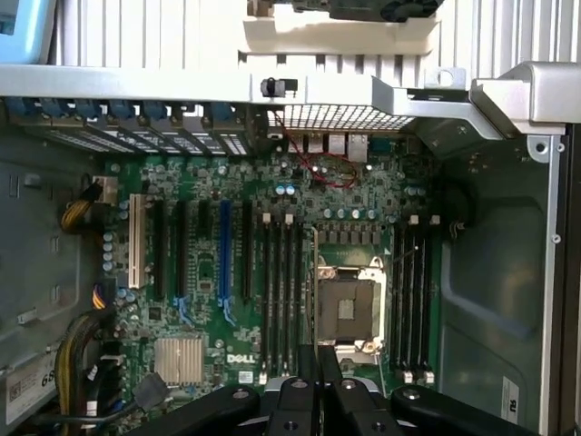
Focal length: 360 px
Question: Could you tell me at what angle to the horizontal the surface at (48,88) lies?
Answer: Around 6 deg.

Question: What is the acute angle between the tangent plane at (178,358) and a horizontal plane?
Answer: Around 7 deg.

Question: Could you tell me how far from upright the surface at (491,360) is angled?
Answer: Around 2 deg.

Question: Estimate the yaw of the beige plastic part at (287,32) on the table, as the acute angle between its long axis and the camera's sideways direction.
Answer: Around 1 deg.

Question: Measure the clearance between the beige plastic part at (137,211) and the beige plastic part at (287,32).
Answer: Around 0.171 metres.

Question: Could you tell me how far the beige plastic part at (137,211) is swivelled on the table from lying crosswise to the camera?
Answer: Around 89 deg.

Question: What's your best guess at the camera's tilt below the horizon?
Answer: Around 85 deg.

